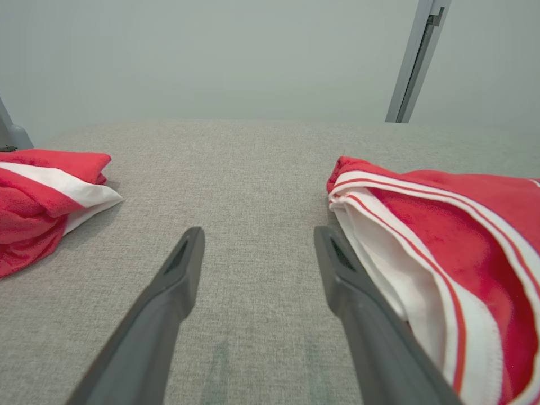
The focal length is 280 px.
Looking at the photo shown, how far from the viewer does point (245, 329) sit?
0.15 metres

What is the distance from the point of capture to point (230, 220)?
0.713ft

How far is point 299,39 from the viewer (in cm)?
59.6

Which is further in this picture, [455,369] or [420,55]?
[420,55]

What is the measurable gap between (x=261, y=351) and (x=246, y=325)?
0.02 metres

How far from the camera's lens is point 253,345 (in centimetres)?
14.5

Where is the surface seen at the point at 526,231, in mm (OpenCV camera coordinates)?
(139, 16, 145)

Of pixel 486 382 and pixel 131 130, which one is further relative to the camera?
pixel 131 130

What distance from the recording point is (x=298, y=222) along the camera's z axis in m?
0.22

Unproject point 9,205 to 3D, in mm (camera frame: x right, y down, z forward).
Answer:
(-157, 1, 159)

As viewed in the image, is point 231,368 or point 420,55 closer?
point 231,368

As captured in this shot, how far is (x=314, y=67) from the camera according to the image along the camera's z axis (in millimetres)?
631

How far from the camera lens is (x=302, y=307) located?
162 mm

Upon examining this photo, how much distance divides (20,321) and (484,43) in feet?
2.86

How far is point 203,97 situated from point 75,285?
0.58m

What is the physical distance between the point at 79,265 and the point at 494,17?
0.83 meters

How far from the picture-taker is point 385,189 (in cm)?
17.8

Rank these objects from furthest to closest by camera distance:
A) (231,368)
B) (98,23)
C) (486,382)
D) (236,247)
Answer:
(98,23) → (236,247) → (231,368) → (486,382)

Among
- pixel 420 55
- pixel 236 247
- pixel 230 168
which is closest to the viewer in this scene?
pixel 236 247

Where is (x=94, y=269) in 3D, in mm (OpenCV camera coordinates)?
(-118, 45, 181)

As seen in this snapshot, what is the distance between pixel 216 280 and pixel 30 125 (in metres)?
0.85

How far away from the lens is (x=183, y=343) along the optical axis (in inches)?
5.71

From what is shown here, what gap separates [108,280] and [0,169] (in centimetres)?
10.3
